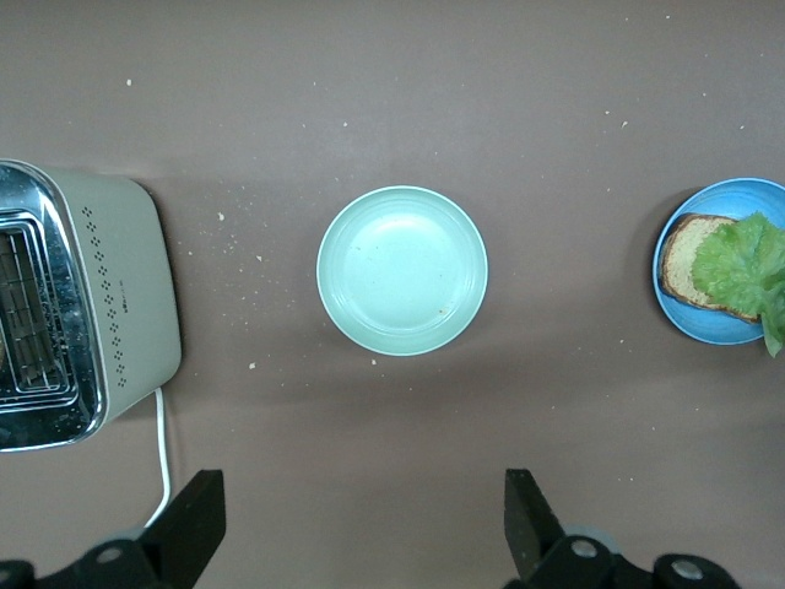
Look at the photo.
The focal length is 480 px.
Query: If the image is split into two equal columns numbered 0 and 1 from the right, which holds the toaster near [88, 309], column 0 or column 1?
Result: Column 1.
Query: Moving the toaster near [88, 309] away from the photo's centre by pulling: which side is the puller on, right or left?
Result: Left.
